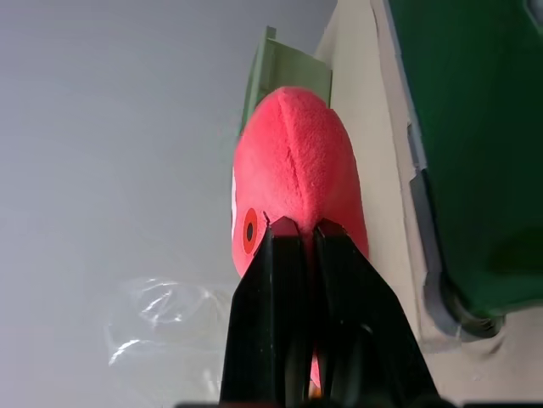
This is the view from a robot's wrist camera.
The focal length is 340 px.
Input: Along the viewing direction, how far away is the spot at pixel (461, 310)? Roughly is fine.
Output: Roughly 0.16 meters from the viewpoint.
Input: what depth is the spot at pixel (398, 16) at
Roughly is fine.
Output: Looks like 0.28 meters.
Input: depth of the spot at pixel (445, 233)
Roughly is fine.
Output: I'd estimate 0.17 meters.
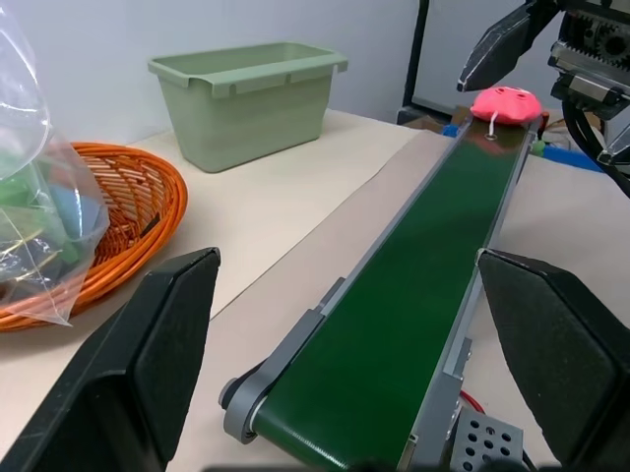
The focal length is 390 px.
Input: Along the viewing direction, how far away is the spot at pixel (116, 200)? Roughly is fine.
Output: Roughly 0.46 meters from the viewpoint.
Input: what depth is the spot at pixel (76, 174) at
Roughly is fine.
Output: Looks like 0.35 meters.
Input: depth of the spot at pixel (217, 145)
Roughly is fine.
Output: I'd estimate 0.55 meters.
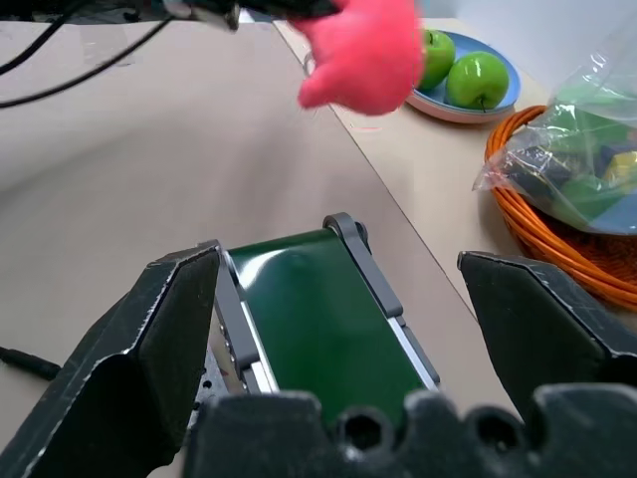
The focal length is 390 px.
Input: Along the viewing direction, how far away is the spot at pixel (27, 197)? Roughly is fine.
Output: Roughly 0.33 meters from the viewpoint.
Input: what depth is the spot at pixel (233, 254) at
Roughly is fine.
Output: Looks like 0.26 meters.
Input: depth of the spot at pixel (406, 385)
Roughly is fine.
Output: I'd estimate 0.22 meters.
